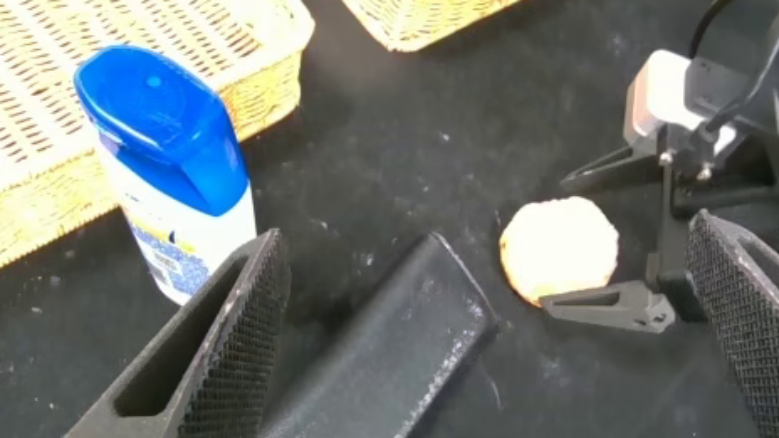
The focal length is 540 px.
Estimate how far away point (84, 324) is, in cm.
28.1
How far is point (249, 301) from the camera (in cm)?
9.7
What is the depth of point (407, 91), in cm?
40.6
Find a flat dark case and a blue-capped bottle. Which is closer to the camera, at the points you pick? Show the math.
Flat dark case: at (380, 395), depth ≈ 28.3 cm
Blue-capped bottle: at (168, 168), depth ≈ 17.1 cm
Comparison: 17.1 < 28.3
Closer to the camera: blue-capped bottle
